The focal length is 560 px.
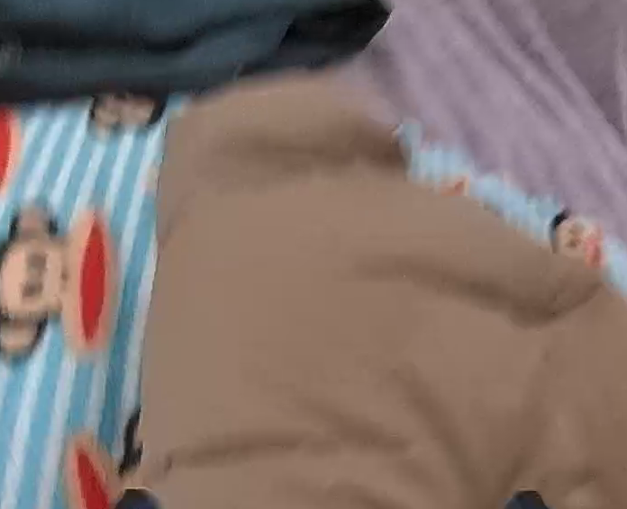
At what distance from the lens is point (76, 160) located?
0.318 meters

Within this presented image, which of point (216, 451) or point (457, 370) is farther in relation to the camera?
point (457, 370)

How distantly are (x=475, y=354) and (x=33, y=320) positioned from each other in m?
0.203

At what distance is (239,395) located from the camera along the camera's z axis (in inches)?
6.51

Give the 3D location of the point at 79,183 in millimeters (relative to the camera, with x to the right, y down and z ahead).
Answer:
(-137, -46, 309)

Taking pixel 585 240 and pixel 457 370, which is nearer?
pixel 457 370

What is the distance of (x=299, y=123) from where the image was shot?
9.36 inches

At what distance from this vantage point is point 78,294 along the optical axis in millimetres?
265

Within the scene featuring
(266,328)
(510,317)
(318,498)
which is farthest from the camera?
(510,317)

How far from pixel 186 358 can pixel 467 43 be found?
0.697 m

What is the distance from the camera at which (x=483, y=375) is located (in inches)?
7.27

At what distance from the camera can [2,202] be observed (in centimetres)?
27.9

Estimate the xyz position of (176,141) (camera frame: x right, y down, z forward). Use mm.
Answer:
(-63, -53, 249)

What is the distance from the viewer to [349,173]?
223mm

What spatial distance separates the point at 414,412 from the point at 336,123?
13.1 centimetres

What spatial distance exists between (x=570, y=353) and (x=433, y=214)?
7.9 centimetres

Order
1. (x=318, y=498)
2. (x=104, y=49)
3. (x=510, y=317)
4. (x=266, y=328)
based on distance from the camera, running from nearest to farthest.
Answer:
(x=318, y=498), (x=266, y=328), (x=510, y=317), (x=104, y=49)

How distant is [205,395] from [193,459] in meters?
0.021

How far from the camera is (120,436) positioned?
0.756ft

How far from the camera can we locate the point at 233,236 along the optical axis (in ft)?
0.656

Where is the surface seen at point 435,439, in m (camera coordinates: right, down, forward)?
(0.039, 0.057, 0.165)

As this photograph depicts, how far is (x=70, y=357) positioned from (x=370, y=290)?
148 millimetres

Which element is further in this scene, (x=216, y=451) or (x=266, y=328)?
(x=266, y=328)
